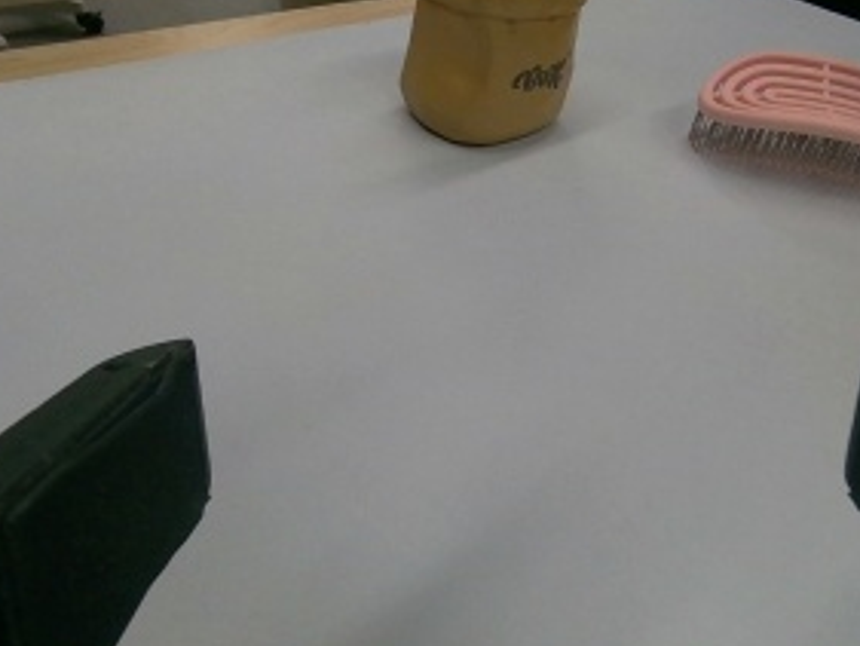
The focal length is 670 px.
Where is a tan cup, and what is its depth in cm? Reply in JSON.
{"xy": [494, 29], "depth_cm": 28.3}
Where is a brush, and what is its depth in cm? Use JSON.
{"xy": [809, 114], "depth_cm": 31.1}
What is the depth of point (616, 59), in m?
0.428
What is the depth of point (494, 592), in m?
0.156
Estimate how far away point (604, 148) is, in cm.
33.3
